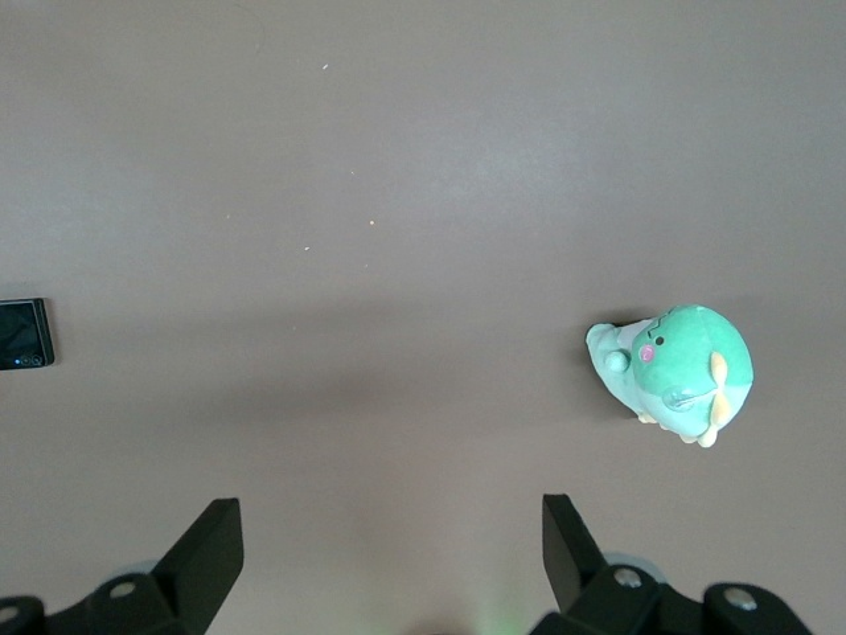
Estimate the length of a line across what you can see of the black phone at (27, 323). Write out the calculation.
Physical span ~ 8.4 cm
Edge pixels: (27, 299), (27, 368)
Span in pixels = 368 - 299 = 69 px
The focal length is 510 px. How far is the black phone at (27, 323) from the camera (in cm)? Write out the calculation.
Distance = focal length * physical span / span in pixels = 510 * 8.4 / 69 = 62.1 cm
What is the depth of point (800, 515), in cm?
66.9
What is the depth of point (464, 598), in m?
0.690
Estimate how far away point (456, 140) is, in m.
0.582
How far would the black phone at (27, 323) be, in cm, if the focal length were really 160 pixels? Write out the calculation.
Distance = focal length * physical span / span in pixels = 160 * 8.4 / 69 = 19.5 cm
